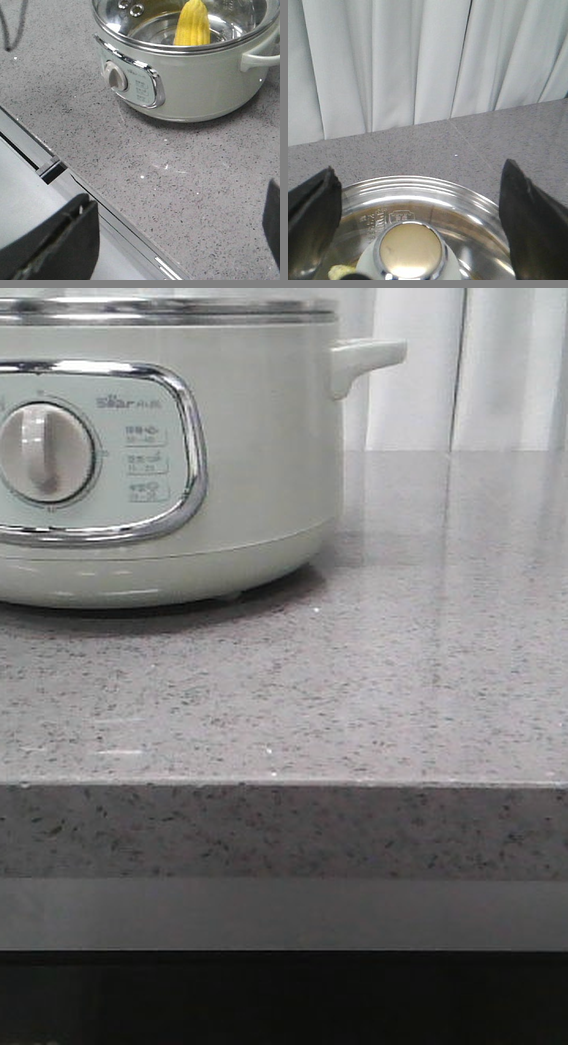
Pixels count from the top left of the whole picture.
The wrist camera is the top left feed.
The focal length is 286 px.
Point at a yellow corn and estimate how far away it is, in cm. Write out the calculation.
Pixel: (192, 24)
Opposite edges: (177, 23), (208, 23)
Size in the image = 208 - 177 = 31 px
Physical size ≈ 4.5 cm
Depth = focal length * physical size / size in the image = 286 * 4.5 / 31 = 41.5 cm
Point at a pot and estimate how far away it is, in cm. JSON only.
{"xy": [211, 76], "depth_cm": 32.2}
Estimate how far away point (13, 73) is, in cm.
49.0
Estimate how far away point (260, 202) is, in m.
0.341
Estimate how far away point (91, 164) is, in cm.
37.9
